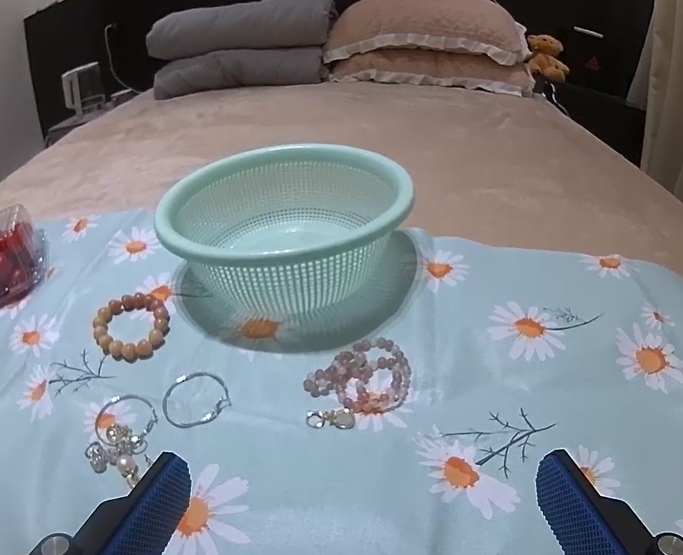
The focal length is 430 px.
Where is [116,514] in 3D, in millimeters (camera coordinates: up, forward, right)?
(-47, 71, -48)

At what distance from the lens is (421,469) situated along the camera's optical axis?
0.215 meters

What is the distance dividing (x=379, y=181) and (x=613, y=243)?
10.93 inches

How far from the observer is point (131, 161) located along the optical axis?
69.1cm

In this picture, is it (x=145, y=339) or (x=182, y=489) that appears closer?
(x=182, y=489)

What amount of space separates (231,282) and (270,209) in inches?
6.70

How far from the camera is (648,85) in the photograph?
1.300 metres

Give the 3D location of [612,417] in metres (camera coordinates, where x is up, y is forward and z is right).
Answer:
(-0.085, 0.227, 0.175)

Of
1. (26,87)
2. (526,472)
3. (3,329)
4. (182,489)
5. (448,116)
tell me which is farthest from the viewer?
(26,87)

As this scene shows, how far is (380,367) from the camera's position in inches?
11.12

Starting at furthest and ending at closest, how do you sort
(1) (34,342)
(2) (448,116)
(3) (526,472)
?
(2) (448,116) > (1) (34,342) > (3) (526,472)

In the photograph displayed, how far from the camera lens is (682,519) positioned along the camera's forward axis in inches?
6.11

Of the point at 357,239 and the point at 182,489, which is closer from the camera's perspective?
the point at 182,489

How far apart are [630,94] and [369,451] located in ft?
6.412

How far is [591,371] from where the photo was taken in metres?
0.261

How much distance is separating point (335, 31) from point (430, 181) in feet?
3.454

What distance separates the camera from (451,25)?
1.191 m

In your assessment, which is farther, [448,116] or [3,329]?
[448,116]

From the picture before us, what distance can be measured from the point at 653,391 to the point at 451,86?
4.193 ft

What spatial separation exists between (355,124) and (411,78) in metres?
0.655

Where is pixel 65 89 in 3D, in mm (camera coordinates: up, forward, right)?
(837, 1430, -1160)

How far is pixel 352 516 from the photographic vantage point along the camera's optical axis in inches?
7.54

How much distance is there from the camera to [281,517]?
0.191m
